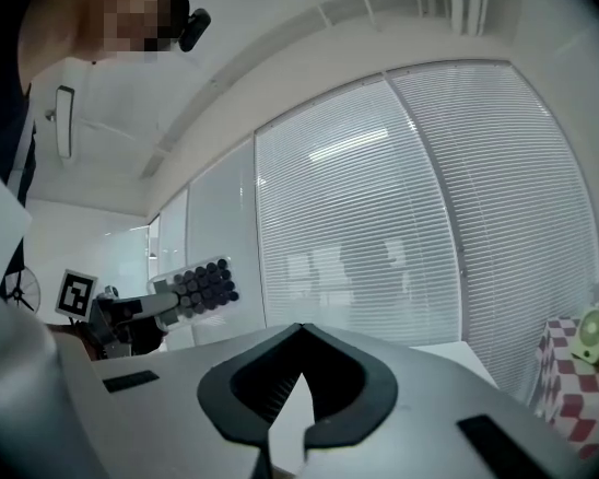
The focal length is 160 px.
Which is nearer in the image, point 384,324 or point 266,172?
point 384,324

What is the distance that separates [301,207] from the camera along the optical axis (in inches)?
33.72

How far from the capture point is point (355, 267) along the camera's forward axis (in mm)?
710

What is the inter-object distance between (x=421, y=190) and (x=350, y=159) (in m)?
0.367

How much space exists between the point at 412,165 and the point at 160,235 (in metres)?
2.658

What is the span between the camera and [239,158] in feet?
3.673

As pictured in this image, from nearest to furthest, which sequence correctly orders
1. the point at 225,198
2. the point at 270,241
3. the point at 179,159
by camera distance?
1. the point at 270,241
2. the point at 225,198
3. the point at 179,159

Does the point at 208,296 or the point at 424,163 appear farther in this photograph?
the point at 424,163

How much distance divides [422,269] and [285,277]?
656mm

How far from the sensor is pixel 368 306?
0.669 metres

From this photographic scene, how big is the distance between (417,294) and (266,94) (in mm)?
1647

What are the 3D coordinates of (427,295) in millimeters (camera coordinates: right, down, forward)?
(531, 239, 557)

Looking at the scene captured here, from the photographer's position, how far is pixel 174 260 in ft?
5.058

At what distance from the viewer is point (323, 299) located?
2.524 ft

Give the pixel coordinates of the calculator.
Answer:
(191, 285)

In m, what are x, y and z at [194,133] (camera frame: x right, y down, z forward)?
(-1.263, -1.235, 1.575)

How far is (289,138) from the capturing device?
3.040 feet

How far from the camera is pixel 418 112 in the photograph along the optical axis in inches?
22.46
